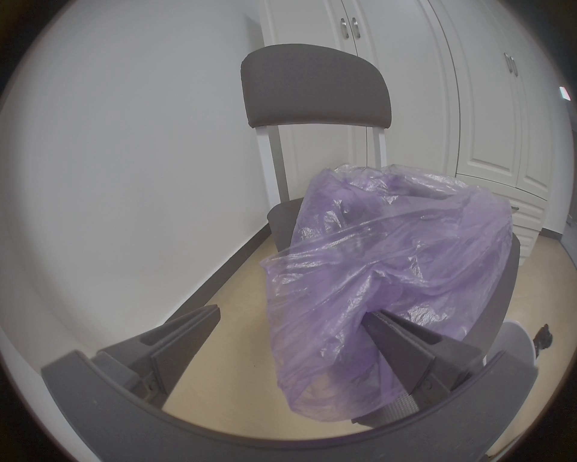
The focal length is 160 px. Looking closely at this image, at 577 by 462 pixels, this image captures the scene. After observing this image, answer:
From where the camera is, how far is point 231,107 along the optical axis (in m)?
0.627

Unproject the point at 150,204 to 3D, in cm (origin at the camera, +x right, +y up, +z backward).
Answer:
(-45.6, 8.8, -40.7)

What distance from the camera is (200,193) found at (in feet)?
1.905

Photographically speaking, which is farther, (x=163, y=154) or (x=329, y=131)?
(x=329, y=131)

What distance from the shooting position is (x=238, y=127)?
695mm

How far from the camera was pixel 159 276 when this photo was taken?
447 millimetres

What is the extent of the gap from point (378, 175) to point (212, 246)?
2.244ft

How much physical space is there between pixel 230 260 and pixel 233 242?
97 millimetres

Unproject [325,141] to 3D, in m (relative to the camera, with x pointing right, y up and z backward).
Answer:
(0.162, 0.396, -0.613)

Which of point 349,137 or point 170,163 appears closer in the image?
point 170,163

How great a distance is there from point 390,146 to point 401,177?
1.525 feet

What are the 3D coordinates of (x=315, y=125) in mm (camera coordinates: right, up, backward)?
(120, 466, -595)

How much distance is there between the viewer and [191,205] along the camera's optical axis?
21.77 inches

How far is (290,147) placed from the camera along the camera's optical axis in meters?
0.694

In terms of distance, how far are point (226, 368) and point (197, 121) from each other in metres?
0.921

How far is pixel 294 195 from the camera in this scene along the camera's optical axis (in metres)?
0.820

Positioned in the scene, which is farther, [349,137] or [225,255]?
[225,255]

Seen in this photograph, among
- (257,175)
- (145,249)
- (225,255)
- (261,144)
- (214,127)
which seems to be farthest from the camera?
(257,175)

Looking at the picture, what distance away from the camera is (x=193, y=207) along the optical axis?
562 millimetres

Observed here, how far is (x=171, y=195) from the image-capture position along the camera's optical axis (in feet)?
1.545

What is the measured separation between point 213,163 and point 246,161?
224 millimetres

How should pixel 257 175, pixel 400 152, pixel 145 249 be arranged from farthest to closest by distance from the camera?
pixel 257 175
pixel 400 152
pixel 145 249
